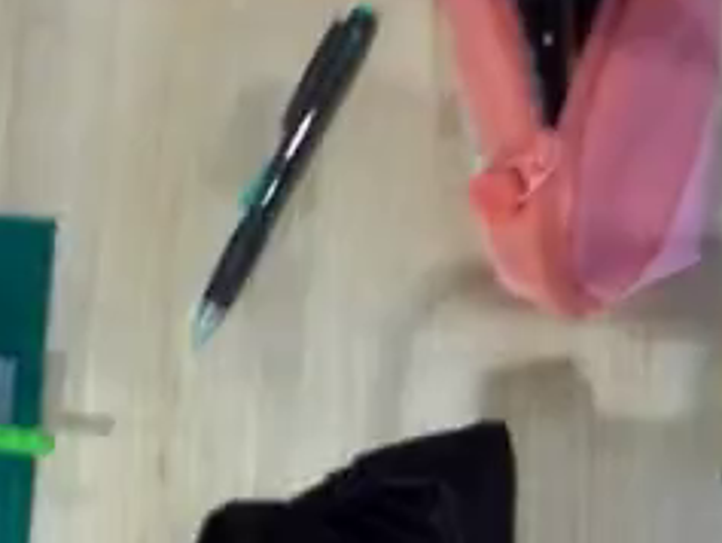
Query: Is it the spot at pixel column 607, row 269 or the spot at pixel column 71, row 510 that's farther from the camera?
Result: the spot at pixel column 71, row 510
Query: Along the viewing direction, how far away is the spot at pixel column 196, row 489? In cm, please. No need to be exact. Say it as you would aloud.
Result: forty-five centimetres
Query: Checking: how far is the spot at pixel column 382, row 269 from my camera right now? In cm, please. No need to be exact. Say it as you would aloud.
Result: forty-four centimetres
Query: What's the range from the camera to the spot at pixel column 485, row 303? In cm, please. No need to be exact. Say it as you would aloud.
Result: forty-three centimetres
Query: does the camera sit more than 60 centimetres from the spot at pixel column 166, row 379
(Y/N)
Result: N
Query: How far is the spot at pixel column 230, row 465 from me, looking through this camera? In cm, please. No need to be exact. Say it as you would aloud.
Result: forty-five centimetres
